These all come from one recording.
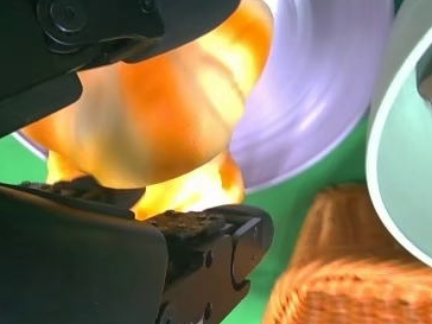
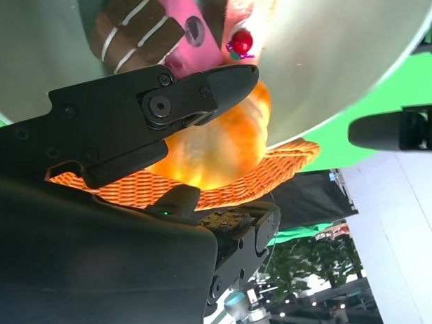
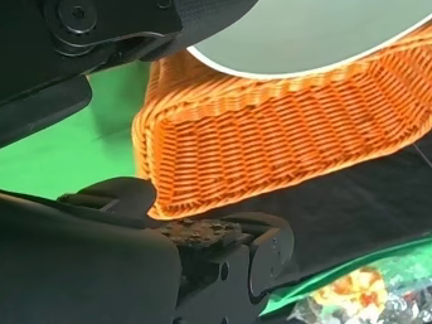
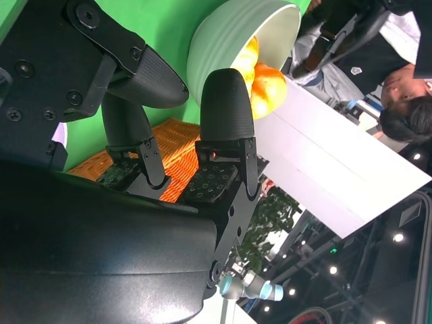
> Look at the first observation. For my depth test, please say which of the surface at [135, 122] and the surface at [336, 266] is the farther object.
The surface at [336, 266].
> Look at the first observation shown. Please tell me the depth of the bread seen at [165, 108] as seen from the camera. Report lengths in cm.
12.4cm.
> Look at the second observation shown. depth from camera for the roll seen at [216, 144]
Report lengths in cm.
14.7cm.
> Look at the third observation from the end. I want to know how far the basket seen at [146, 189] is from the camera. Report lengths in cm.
37.9cm.
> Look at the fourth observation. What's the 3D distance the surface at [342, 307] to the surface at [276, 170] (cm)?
292.3cm.
